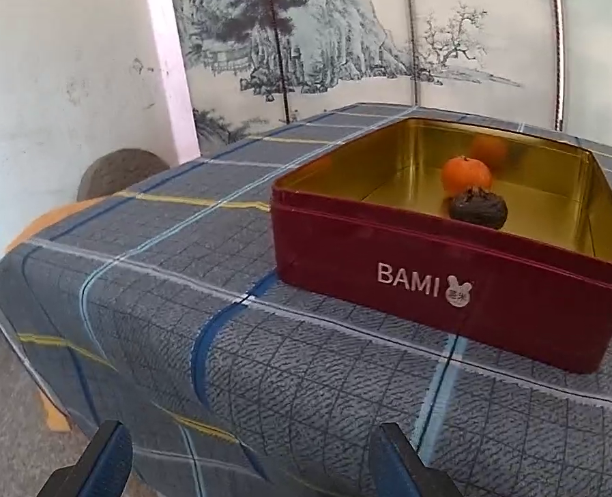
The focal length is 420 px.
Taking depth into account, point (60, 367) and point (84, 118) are 1.39 m apart.
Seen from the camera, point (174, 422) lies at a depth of 0.29 m.
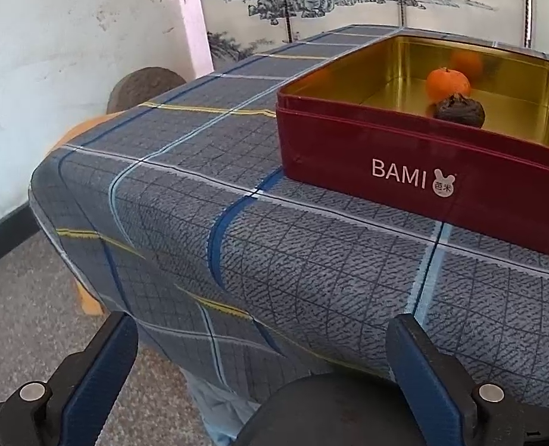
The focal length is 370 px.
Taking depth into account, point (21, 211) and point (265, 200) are 1.50 m apart.
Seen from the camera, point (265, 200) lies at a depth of 0.20 m.
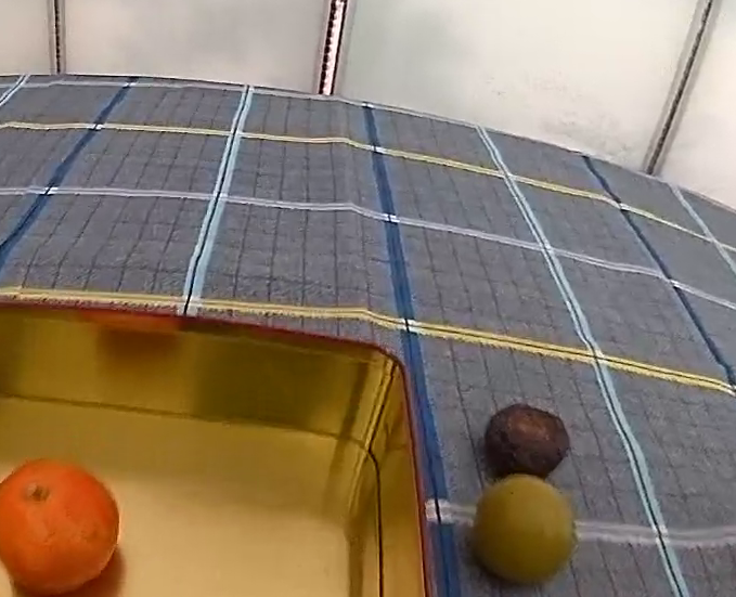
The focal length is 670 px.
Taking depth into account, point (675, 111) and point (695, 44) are 0.11 m apart.
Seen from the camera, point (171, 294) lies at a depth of 0.31 m.
